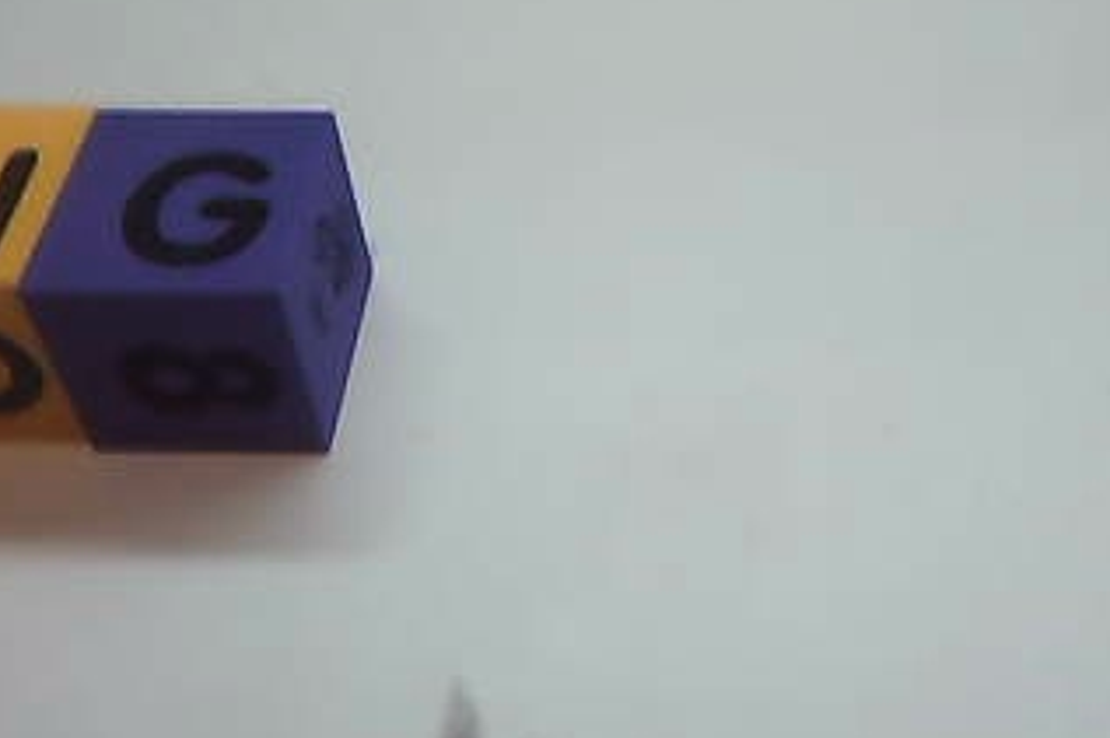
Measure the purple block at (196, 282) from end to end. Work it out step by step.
Actual size ≈ 6.9 cm
Opposite edges: (196, 113), (196, 449)
Size in pixels = 449 - 113 = 336 px
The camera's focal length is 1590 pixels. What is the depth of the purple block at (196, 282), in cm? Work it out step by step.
Depth = focal length * actual size / size in pixels = 1590 * 6.9 / 336 = 32.7 cm
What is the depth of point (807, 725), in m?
0.284
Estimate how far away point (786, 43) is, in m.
0.419
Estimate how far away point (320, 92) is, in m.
0.412
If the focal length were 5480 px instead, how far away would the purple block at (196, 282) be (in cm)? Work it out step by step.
Depth = focal length * actual size / size in pixels = 5480 * 6.9 / 336 = 112.5 cm
